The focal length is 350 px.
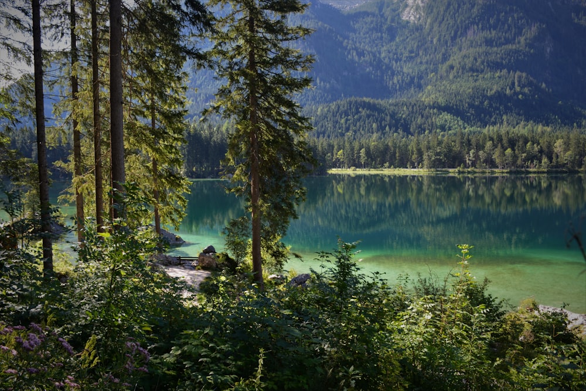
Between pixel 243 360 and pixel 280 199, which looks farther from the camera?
pixel 280 199

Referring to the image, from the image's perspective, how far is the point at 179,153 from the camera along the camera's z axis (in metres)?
10.4

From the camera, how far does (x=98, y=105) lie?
9.45 m

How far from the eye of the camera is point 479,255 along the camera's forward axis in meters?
24.3

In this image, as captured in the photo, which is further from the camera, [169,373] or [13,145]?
[13,145]

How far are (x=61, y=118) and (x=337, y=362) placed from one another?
12502 mm

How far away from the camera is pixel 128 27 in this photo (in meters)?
7.52

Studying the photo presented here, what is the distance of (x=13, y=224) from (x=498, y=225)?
1568 inches

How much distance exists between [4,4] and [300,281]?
1340 centimetres

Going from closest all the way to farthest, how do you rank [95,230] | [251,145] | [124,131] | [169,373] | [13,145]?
[169,373]
[95,230]
[124,131]
[251,145]
[13,145]

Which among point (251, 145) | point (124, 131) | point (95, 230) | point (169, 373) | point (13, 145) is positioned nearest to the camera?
point (169, 373)

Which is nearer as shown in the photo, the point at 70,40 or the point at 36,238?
the point at 36,238

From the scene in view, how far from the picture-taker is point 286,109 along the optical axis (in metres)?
13.1

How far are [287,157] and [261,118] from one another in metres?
1.73

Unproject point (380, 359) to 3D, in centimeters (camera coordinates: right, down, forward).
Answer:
(101, 189, 408)

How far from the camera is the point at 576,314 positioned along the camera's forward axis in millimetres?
11836

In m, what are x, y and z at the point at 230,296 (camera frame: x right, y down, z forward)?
(-0.89, 1.43, 5.00)

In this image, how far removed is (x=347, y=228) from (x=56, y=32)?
29.3 metres

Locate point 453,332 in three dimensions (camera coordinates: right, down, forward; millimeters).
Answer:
(2419, 2062, 5305)

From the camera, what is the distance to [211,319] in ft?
12.6

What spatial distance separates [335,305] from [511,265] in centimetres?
2120

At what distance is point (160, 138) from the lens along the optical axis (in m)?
9.06

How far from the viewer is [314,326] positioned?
4555 mm
